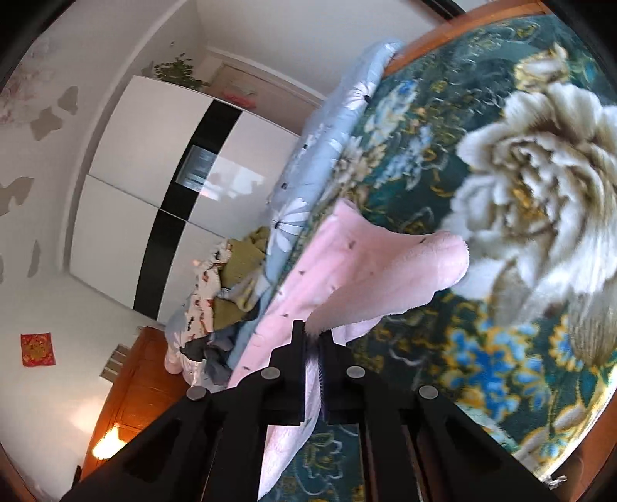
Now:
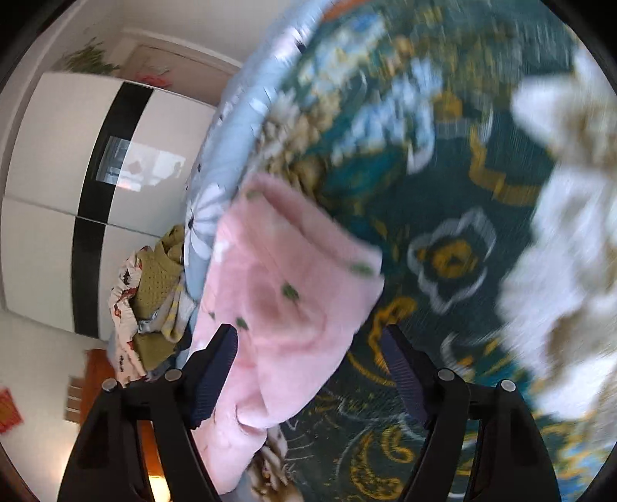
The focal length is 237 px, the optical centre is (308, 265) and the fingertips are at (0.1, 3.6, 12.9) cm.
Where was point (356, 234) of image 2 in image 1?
[384, 227]
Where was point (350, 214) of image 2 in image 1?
[377, 216]
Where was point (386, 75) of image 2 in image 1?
[410, 132]
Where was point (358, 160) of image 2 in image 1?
[387, 185]
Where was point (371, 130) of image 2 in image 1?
[396, 168]
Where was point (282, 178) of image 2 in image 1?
[348, 197]
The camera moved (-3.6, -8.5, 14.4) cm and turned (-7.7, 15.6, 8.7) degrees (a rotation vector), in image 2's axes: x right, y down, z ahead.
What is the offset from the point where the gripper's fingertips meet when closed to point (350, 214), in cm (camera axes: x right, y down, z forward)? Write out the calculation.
Same point in image 1: (377, 216)
Lens distortion: too large to triangulate
Depth by eye ≈ 18.1 cm
Right of the camera = (x - centre x) × depth / focal length = (350 - 308) × 18.1 / 237 = 3.2 cm
Down from the camera = (y - centre y) × depth / focal length = (214 - 265) × 18.1 / 237 = -3.9 cm
Offset = (right, down, depth) - fingertips = (3.2, -3.9, 18.1) - (0.1, 3.6, 12.9) = (3.1, -7.5, 5.2) cm
Between the fingers? no
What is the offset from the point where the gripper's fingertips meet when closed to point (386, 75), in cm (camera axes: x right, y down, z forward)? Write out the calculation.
Same point in image 1: (410, 132)
Lens distortion: large, but it mostly cancels out here
With the camera's turn undone = (410, 132) rotated by (7.7, -15.6, -8.7) degrees = (322, 88)
Parallax in x = 322 - 386 = -64 px
Pixels from centre = 322 - 308 = 14 px
Depth = (focal length × move right - pixels from centre × move ahead) / parallax = (237 × (-3.6) - 14 × 14.4) / (-64) = (-853.2 - 201.6) / (-64) = -1054.8 / (-64) = 16.5 cm
Right of the camera ≈ 7.6 cm
Down from the camera ≈ -18.4 cm
Offset = (right, down, depth) - fingertips = (7.6, -18.4, 16.5) - (0.1, 3.6, 12.9) = (7.5, -22.0, 3.6) cm
Between the fingers? no
